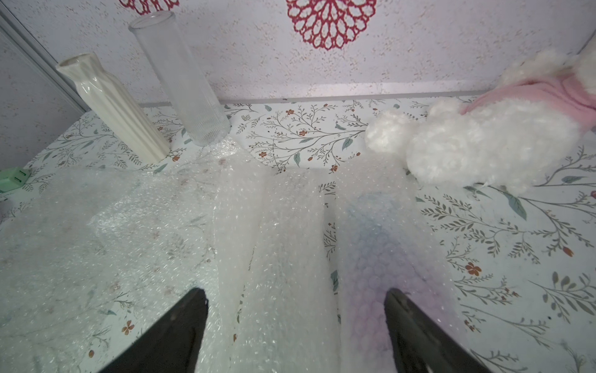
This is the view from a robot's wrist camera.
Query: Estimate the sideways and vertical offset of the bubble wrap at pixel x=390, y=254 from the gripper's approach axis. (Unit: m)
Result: Aligning the claw with the bubble wrap at pixel x=390, y=254 in the gripper's frame takes 0.080 meters right and 0.043 meters down.
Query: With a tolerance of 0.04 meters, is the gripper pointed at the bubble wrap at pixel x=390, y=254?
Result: No
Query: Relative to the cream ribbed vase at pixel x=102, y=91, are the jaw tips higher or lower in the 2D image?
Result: In the 2D image, the jaw tips appear lower than the cream ribbed vase at pixel x=102, y=91.
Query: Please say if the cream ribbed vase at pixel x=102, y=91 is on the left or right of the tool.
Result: The lateral correction needed for the cream ribbed vase at pixel x=102, y=91 is to the left.
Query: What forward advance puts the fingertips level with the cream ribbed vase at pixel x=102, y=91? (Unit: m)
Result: The approach-axis offset between the TCP and the cream ribbed vase at pixel x=102, y=91 is 0.282 meters.
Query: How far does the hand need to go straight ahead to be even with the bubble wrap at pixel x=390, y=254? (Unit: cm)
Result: Only counting the approach direction, the bubble wrap at pixel x=390, y=254 is forward of the fingertip plane by 7.3 centimeters.
